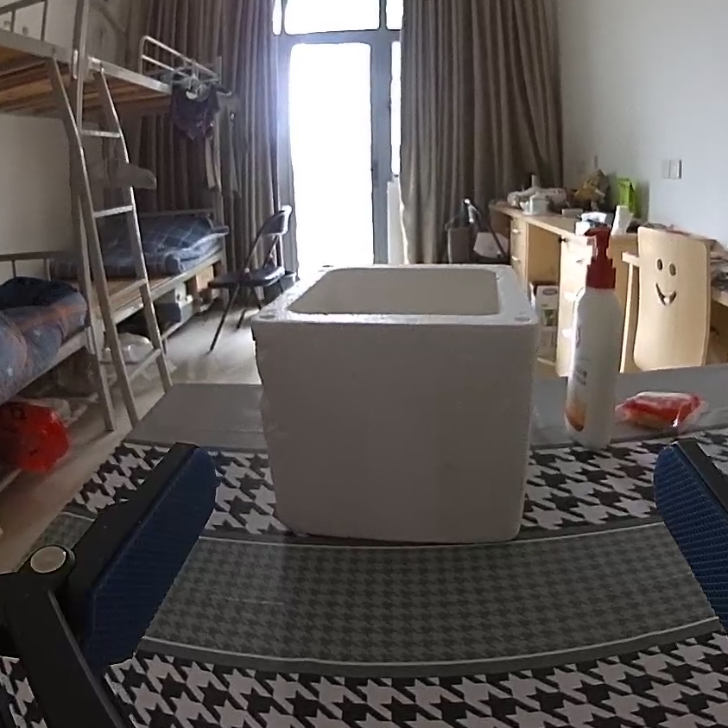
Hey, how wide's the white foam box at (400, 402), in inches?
6.6 in
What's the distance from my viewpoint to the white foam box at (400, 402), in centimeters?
30.9 cm
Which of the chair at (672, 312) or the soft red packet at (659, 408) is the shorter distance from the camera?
the soft red packet
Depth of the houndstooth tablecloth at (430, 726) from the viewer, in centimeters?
19.1 cm
